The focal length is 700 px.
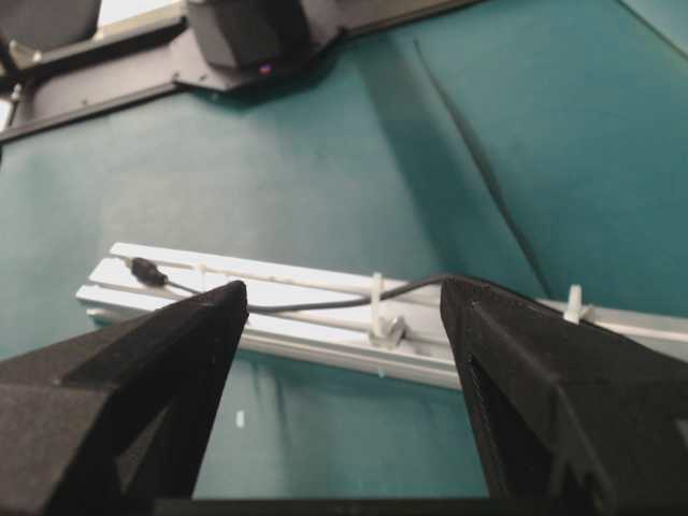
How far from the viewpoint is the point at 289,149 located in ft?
2.183

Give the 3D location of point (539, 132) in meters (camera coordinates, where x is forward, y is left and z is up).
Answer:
(0.595, -0.170, 0.115)

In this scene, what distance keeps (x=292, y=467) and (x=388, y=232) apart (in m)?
0.204

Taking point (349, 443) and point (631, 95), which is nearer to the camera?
point (349, 443)

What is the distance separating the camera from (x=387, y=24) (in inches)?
31.55

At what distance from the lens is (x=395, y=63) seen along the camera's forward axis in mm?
732

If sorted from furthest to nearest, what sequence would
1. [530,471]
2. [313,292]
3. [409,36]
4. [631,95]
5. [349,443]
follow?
[409,36] → [631,95] → [313,292] → [349,443] → [530,471]

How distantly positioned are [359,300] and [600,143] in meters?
0.261

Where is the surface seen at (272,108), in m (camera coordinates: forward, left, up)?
(0.726, 0.070, 0.167)

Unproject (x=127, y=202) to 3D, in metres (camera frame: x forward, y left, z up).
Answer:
(0.671, 0.204, 0.063)

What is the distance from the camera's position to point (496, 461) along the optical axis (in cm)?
12.4

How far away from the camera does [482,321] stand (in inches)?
4.74

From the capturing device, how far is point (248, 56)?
793 millimetres

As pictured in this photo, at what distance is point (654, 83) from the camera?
607 millimetres

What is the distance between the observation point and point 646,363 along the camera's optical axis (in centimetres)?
9.0

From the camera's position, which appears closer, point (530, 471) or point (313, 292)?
point (530, 471)

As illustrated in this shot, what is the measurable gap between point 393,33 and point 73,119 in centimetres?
38.1

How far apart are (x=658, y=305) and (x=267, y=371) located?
258 millimetres

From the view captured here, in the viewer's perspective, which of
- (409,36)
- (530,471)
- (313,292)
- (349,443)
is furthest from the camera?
(409,36)

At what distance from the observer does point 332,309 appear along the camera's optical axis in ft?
1.512

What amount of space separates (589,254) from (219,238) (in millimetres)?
298

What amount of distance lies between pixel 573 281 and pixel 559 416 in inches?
16.15
